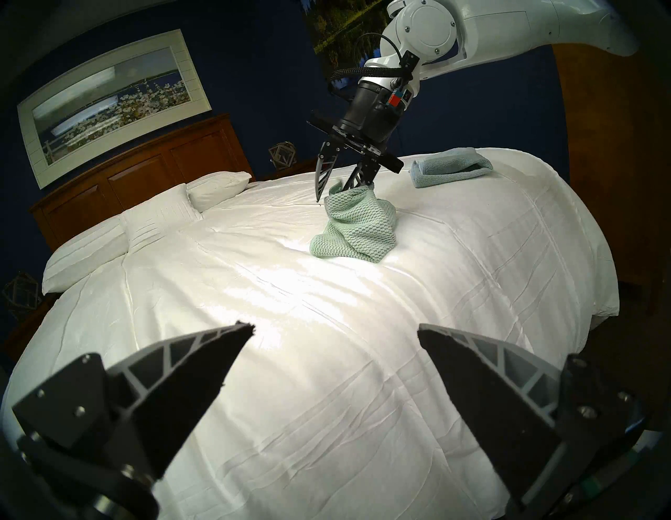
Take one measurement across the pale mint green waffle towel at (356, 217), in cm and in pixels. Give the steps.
Real size ≈ 10.0 cm
Edges: (350, 257), (361, 186)
Size in the image = sqrt((361 - 350)^2 + (257 - 186)^2) = 72 px
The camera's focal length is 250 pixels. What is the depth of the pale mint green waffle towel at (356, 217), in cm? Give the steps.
Distance = focal length * real size / size in the image = 250 * 10.0 / 72 = 34.7 cm
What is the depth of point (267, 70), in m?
2.025
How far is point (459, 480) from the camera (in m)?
0.220
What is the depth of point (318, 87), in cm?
177.4
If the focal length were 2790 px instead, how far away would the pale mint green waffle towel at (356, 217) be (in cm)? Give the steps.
Distance = focal length * real size / size in the image = 2790 * 10.0 / 72 = 387.5 cm
